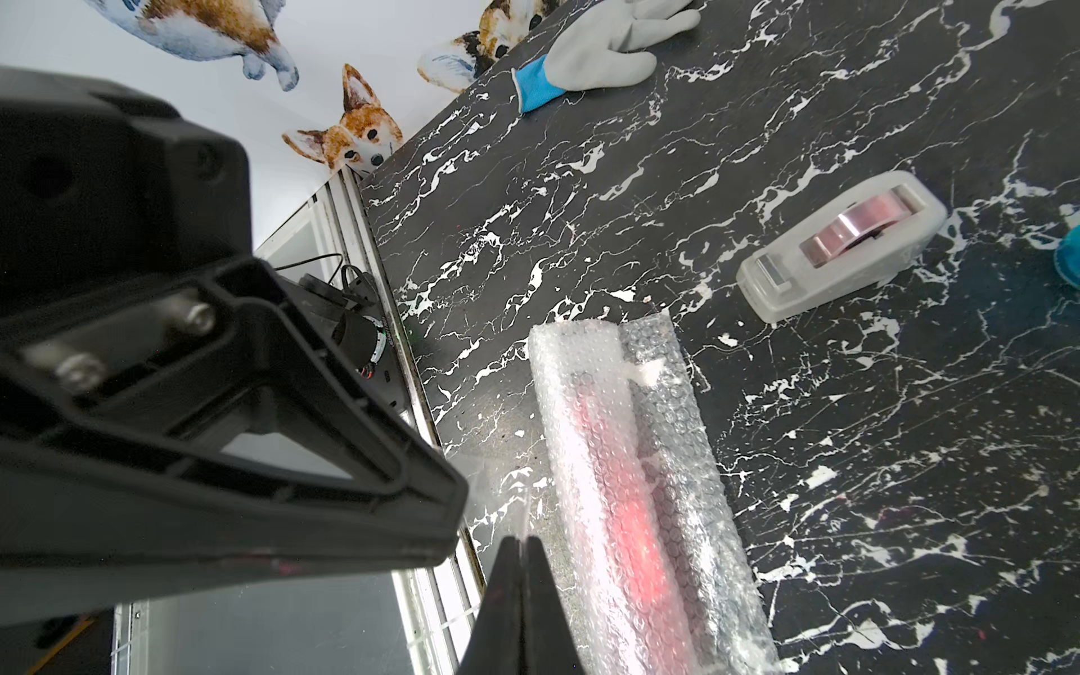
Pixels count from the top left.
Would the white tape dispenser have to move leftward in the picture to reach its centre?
yes
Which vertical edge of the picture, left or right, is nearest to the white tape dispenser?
right
